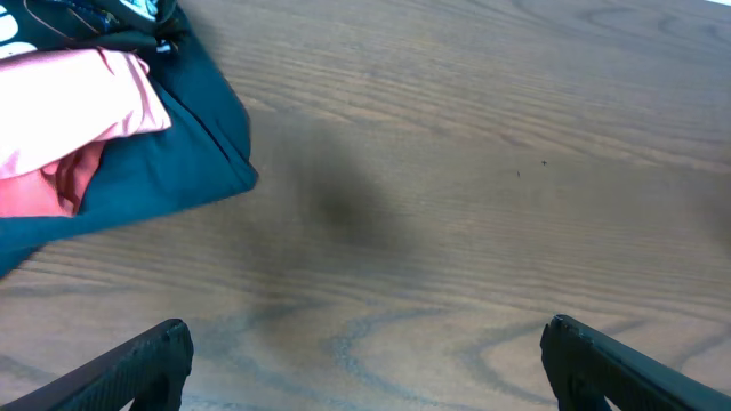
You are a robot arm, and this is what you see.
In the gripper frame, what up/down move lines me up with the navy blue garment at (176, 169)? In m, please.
In the end effector's frame, the vertical correction needed to align with the navy blue garment at (176, 169) is 0.025 m down.
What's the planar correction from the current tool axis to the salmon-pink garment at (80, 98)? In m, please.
Move 0.171 m to the left and 0.034 m up.
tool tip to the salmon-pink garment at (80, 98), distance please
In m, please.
roughly 0.232 m
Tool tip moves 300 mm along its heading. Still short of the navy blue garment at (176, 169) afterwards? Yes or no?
No
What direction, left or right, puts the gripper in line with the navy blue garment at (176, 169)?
The navy blue garment at (176, 169)? left.
